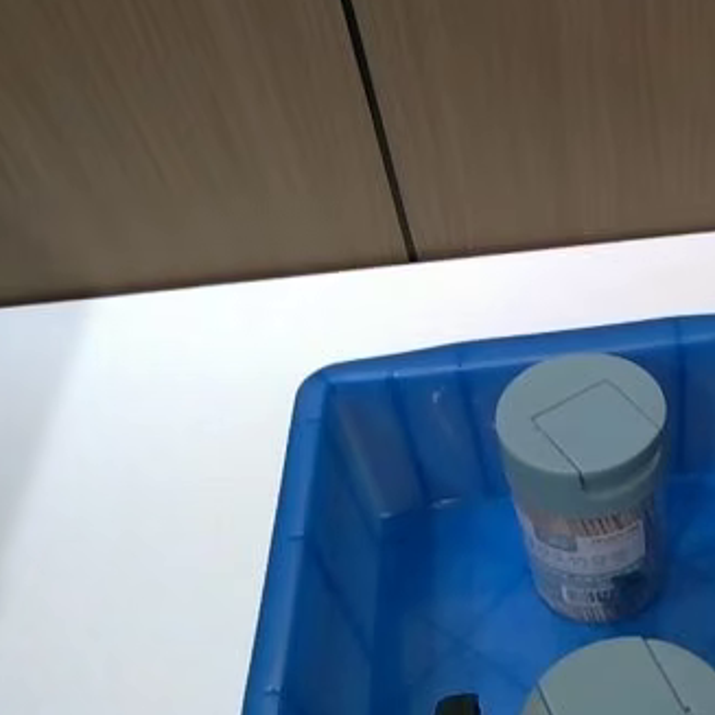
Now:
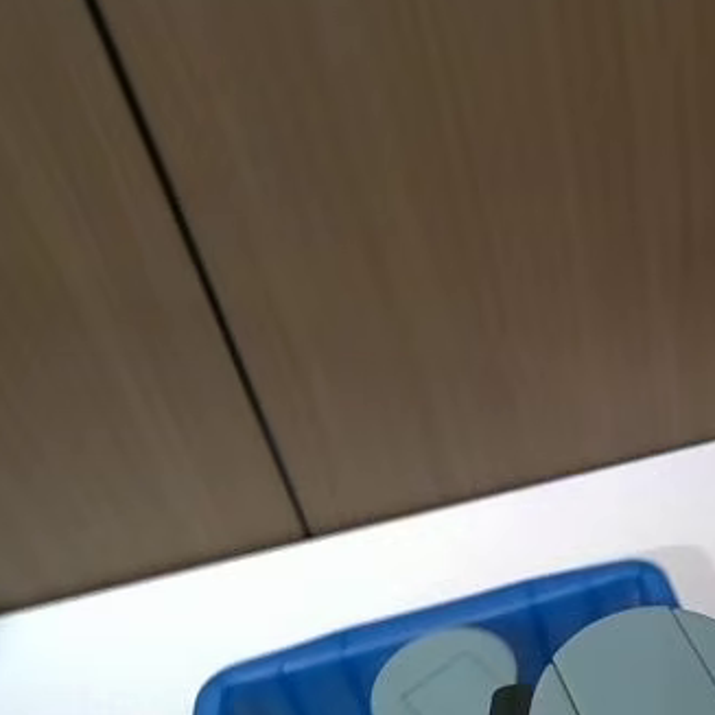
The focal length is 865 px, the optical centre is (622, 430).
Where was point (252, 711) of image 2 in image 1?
[354, 418]
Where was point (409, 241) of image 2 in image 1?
out of view
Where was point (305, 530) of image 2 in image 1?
[410, 253]
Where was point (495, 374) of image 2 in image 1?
[642, 96]
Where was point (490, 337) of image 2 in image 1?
[645, 47]
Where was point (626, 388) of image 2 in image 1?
out of view
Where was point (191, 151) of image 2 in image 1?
out of view
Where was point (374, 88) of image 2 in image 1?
out of view
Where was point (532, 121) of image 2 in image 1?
out of view
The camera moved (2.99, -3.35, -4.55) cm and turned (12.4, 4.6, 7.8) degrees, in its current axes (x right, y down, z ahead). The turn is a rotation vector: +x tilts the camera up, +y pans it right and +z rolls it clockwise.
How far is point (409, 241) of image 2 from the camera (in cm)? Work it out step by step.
In image 1: out of view, so can't triangulate
Estimated depth ≈ 41.3 cm
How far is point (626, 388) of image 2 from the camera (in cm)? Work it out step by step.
In image 1: out of view, so can't triangulate
Estimated depth ≈ 49.2 cm
